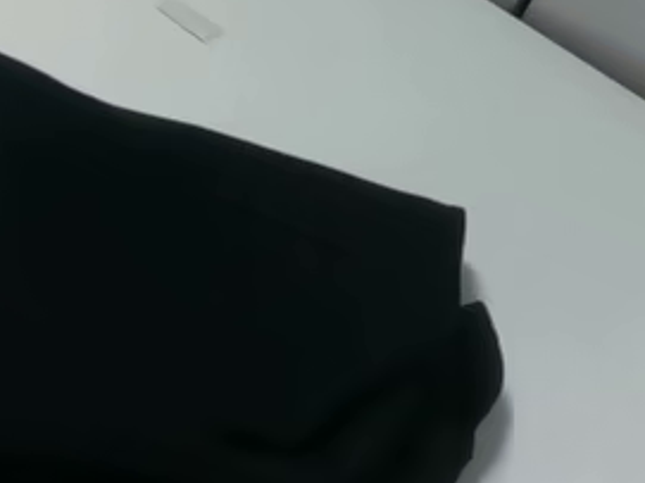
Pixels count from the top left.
> Give me the depth of pixel (286, 258). [millimeters]
588 millimetres
> Judging by depth only, is pixel (84, 262) nearer to the viewer than pixel (139, 86)?
yep
> is pixel (546, 8) further away than 1000 millimetres from cam
nope
